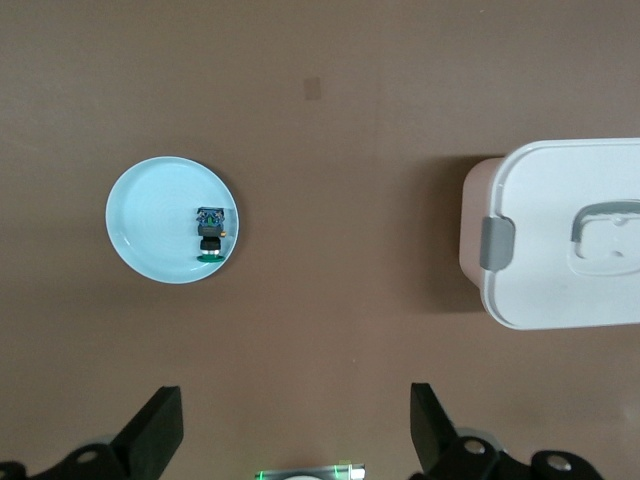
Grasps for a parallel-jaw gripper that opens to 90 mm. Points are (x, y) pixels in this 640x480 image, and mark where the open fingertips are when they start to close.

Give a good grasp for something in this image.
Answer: [[191, 215], [232, 261]]

